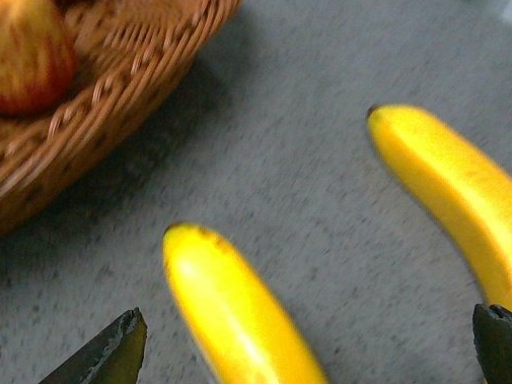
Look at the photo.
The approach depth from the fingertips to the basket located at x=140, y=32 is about 9.1 inches.
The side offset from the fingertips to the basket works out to 3.7 inches to the left.
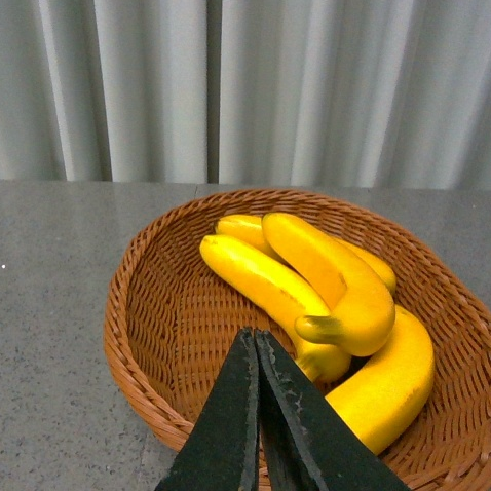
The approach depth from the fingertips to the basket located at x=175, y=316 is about 8.0 inches.
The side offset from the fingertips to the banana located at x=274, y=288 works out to 1.9 inches to the right.
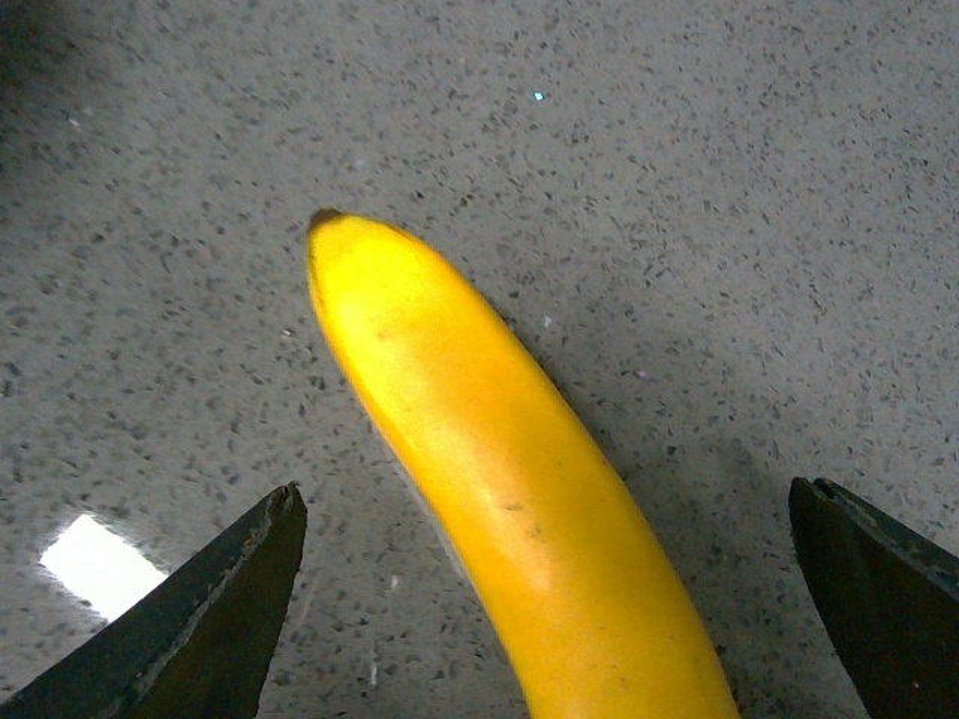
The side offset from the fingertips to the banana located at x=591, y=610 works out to 0.4 inches to the right.
